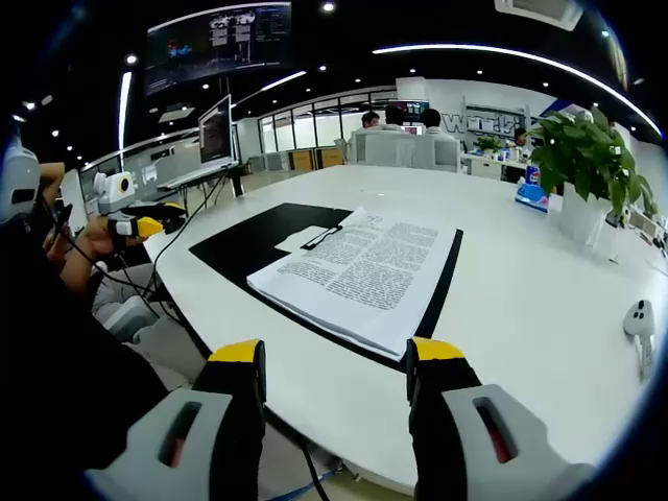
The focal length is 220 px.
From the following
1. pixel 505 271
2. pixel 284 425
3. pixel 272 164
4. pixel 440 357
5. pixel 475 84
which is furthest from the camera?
pixel 272 164

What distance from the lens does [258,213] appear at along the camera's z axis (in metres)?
0.591

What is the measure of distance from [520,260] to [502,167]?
280.1 cm

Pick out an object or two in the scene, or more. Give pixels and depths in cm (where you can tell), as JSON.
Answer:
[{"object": "table", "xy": [522, 313]}, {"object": "flat black mat", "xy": [251, 242], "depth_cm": 41.5}]

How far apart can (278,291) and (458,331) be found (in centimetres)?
20.3

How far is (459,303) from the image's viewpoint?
0.216 metres

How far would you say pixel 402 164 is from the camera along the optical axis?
50.83 inches

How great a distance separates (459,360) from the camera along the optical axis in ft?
0.238

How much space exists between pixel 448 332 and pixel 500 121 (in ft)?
17.426

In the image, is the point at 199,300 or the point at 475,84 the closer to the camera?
the point at 199,300

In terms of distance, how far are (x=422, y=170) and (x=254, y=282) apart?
1.047 m

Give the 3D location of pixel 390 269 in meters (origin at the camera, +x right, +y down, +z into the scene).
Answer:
(0.070, 0.029, 0.270)

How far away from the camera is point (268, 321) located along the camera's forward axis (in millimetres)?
222

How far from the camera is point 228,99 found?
547mm

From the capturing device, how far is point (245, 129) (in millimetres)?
5137

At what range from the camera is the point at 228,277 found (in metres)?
0.308

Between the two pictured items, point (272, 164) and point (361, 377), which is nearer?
point (361, 377)

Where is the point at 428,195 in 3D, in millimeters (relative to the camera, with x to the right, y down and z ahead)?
(282, -156, 609)
